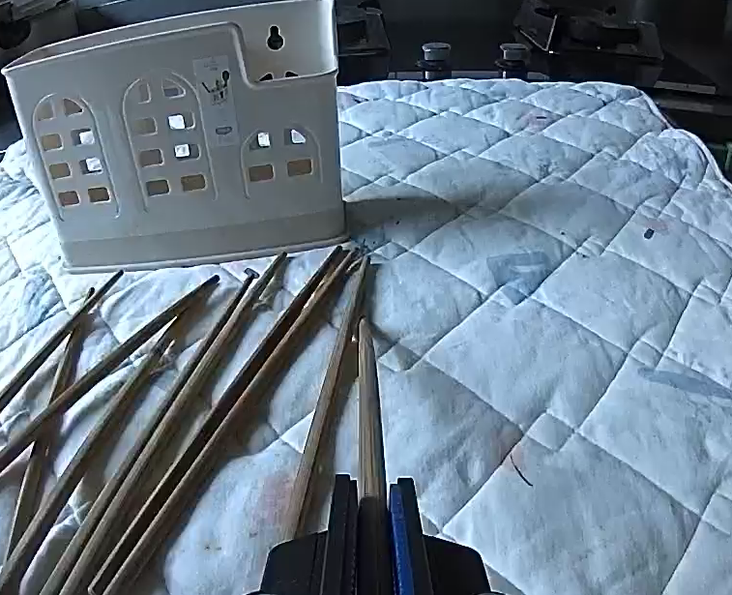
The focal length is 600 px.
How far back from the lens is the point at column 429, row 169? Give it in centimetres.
approximately 44.7 centimetres
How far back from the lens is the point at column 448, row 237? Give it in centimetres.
approximately 36.6 centimetres
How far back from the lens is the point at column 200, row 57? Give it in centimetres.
approximately 28.7 centimetres
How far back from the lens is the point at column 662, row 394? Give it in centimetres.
approximately 24.9 centimetres
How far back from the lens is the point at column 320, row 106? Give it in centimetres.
approximately 31.8 centimetres
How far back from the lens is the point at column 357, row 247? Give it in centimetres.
approximately 36.2 centimetres
